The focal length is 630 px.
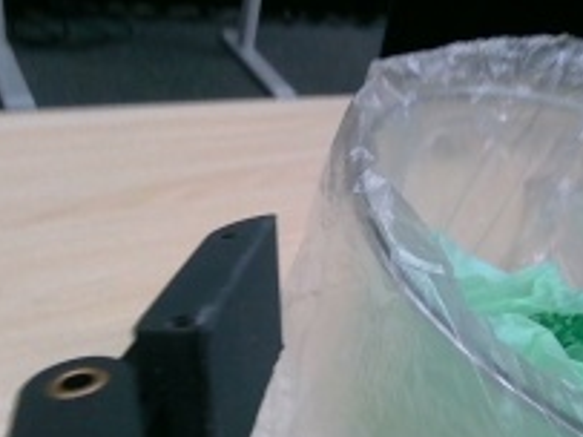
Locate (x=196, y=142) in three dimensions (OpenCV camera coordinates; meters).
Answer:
(-0.064, -0.053, 0.454)

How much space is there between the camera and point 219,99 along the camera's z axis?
1.939 meters

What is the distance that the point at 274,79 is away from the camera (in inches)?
81.27

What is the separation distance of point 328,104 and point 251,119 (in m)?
0.082

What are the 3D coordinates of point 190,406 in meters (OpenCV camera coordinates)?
(-0.011, 0.021, 0.074)

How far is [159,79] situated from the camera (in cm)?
198.1

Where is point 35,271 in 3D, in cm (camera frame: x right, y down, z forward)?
(-12.3, 2.6, 32.9)

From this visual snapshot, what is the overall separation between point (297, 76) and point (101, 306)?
77.37 inches

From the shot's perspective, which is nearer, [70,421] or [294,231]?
[70,421]

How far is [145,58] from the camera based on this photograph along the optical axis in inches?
81.35

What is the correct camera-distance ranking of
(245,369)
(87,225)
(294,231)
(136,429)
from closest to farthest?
(136,429) → (245,369) → (87,225) → (294,231)

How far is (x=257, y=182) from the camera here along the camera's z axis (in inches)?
16.77

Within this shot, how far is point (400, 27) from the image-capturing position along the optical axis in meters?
1.596

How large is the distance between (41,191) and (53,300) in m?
0.089

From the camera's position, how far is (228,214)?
1.291 feet

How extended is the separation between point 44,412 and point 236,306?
26 mm

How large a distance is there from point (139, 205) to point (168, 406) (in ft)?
1.056

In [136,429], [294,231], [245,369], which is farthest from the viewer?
[294,231]

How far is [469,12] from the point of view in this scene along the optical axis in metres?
1.433

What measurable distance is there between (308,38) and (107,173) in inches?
87.26

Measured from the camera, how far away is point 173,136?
453 millimetres

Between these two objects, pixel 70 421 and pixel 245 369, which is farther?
pixel 245 369

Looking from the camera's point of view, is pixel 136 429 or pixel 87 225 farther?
pixel 87 225
